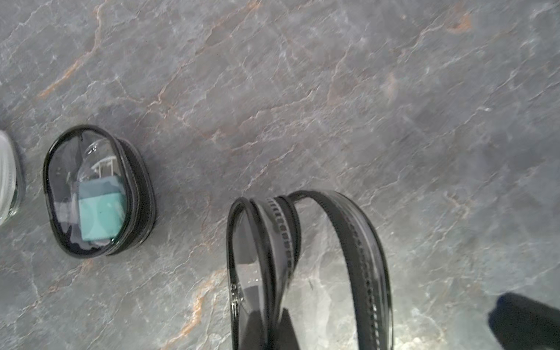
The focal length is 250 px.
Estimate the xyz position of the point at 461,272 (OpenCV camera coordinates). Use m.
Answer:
(0.137, 0.070, 0.198)

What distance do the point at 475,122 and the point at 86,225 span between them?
1.064 ft

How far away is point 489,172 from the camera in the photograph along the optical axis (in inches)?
8.16

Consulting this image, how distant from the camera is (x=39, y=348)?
8.18 inches

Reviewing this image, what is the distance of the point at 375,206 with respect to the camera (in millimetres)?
208

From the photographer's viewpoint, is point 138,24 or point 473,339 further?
point 138,24

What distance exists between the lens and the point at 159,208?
22.0 cm

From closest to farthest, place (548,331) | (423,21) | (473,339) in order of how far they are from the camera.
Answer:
(548,331) < (473,339) < (423,21)

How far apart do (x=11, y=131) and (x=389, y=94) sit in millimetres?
376

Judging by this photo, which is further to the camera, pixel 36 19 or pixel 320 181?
pixel 36 19

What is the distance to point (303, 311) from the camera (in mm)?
199

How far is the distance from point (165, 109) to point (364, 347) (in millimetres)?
233

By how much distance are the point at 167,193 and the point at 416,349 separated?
23.6 cm

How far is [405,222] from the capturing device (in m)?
0.20

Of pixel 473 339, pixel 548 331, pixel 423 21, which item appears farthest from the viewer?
pixel 423 21

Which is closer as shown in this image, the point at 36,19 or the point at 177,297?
the point at 177,297

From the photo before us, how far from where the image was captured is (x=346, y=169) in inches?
8.43

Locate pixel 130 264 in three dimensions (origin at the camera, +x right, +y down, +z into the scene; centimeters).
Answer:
(-13.7, 7.7, 21.4)

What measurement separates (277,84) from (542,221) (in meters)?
0.23

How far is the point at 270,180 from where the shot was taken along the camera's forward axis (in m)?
0.22

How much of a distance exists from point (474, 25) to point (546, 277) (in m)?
0.19

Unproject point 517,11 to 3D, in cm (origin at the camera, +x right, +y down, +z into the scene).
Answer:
(19.4, -12.5, 22.5)

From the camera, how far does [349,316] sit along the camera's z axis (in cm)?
19.8
